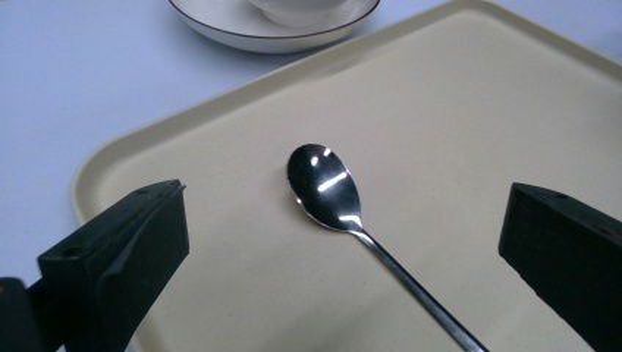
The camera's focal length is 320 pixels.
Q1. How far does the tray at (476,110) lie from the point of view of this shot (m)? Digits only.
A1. 0.232

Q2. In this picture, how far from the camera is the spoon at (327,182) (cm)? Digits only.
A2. 17.2

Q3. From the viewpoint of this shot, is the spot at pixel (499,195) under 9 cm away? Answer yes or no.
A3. No

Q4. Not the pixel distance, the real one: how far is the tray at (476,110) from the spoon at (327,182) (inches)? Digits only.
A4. 5.4

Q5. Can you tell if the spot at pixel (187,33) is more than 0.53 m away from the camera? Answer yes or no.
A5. No

